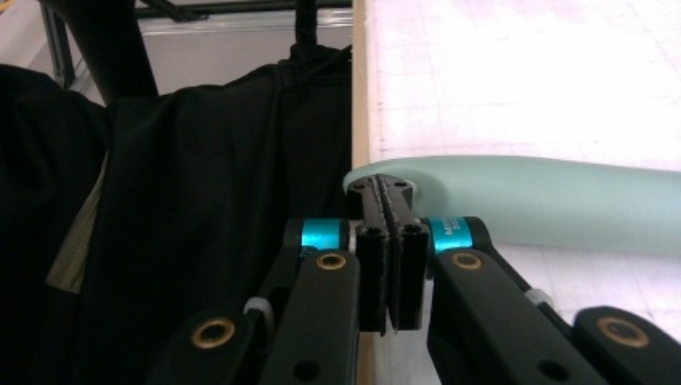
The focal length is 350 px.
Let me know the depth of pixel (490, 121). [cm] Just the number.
13.5
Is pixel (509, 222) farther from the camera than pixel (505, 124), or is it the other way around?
pixel (505, 124)
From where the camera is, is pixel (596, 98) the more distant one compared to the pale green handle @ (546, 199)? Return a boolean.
true
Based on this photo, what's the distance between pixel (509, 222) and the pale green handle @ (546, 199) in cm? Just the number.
1.2
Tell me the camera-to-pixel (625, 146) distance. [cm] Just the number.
12.3
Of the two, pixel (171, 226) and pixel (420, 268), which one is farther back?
pixel (171, 226)
